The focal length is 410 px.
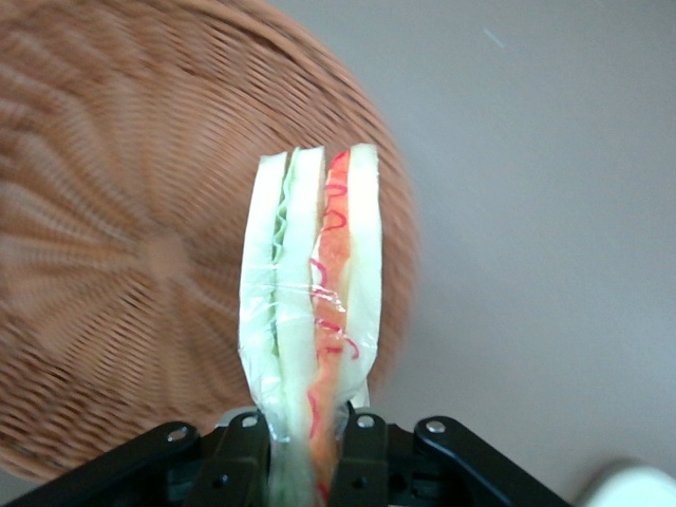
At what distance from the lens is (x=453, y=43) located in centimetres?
25.9

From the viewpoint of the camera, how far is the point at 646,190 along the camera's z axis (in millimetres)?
280

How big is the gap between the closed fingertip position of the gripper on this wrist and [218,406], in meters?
0.14

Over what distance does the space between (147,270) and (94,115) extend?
99 millimetres

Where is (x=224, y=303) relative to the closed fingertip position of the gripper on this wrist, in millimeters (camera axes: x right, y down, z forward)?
(-64, -23, 105)

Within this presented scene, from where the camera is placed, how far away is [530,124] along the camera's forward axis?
27.0 cm

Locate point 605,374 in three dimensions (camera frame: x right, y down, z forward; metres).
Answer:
(0.196, 0.086, 0.302)

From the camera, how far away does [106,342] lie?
26.7cm

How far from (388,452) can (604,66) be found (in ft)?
0.94

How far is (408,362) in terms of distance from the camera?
293mm

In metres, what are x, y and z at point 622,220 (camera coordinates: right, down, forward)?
(0.196, -0.027, 0.283)

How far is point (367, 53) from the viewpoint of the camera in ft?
0.85

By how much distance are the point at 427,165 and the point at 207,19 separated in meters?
0.15

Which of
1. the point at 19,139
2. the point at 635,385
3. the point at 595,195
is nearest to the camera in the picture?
the point at 19,139

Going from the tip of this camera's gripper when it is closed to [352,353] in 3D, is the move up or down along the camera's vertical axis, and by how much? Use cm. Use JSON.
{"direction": "up", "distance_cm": 2.4}

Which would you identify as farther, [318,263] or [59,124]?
[59,124]

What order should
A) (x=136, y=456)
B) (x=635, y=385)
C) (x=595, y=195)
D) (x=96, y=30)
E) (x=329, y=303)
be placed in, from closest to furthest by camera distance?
(x=136, y=456) < (x=329, y=303) < (x=96, y=30) < (x=595, y=195) < (x=635, y=385)

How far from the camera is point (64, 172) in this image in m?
0.25

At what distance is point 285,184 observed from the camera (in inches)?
5.81

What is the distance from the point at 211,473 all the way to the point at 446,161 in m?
0.23

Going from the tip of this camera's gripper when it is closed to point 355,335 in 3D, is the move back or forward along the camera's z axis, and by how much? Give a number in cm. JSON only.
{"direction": "back", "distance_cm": 3.7}

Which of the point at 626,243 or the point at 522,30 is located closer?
the point at 522,30

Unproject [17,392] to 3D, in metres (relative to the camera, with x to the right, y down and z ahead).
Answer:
(-0.198, 0.082, 0.250)

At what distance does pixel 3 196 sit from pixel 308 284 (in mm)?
236

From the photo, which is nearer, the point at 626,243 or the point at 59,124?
the point at 59,124

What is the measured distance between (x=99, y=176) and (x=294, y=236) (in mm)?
183

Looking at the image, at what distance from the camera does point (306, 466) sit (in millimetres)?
115
